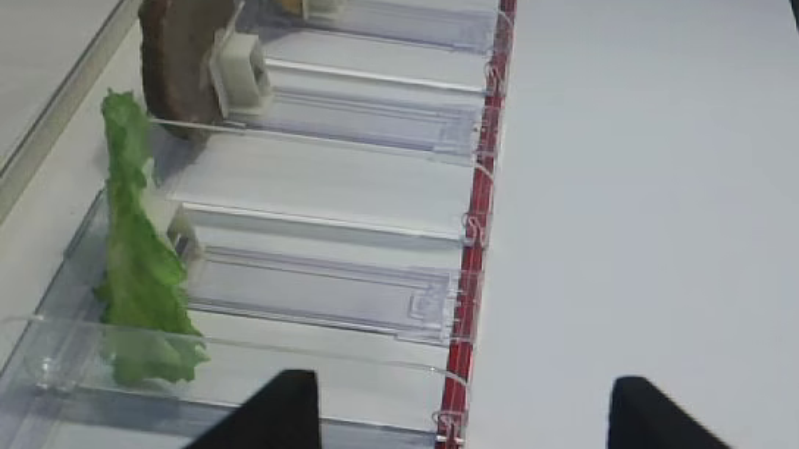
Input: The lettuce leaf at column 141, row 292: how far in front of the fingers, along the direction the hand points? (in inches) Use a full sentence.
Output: Projected onto the approach axis, the distance from the fingertips to the lettuce leaf at column 141, row 292 comes to 5.4 in.
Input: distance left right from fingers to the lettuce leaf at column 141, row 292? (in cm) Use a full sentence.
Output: The off-center distance of the lettuce leaf at column 141, row 292 from the gripper centerline is 12.0 cm to the left.
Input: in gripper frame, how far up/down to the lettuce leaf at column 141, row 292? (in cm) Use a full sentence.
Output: The up/down offset of the lettuce leaf at column 141, row 292 from the tool axis, in the tool frame, is 3.9 cm down.
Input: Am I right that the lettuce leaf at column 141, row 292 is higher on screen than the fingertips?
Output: Yes.
